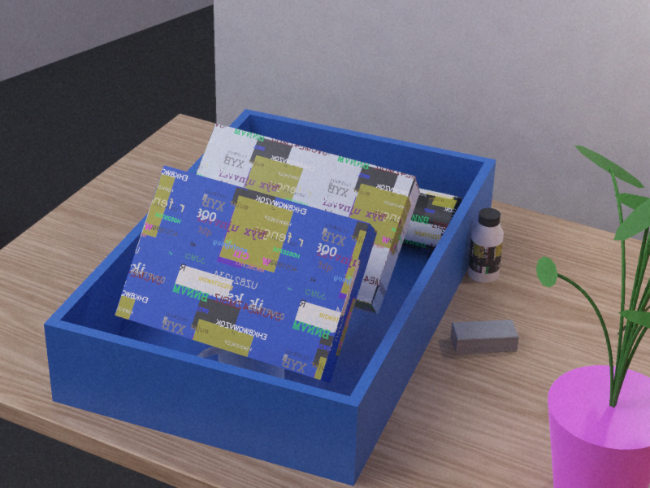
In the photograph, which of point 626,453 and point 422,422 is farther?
point 422,422

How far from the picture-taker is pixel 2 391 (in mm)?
1699

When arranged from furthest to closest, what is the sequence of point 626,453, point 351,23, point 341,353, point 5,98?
1. point 5,98
2. point 351,23
3. point 341,353
4. point 626,453

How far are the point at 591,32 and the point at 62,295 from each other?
87.9cm

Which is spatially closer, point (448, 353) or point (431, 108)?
point (448, 353)

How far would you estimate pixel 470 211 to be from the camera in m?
1.875

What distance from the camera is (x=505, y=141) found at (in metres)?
2.213

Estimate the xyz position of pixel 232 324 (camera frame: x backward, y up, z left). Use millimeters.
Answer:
(-1596, -94, 109)

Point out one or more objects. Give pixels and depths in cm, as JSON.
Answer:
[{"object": "bottle", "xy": [486, 246], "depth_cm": 189.0}]

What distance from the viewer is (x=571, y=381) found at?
1.536 metres

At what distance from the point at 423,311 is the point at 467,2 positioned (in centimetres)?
61.7

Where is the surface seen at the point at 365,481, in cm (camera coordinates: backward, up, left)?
(-157.9, -27.7, -4.7)

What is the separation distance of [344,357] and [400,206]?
0.693 ft

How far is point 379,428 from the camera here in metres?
1.630

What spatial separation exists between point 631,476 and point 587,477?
4.7 cm

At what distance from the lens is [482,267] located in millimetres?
1910

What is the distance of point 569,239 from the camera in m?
2.023

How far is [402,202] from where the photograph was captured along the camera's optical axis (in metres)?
1.749
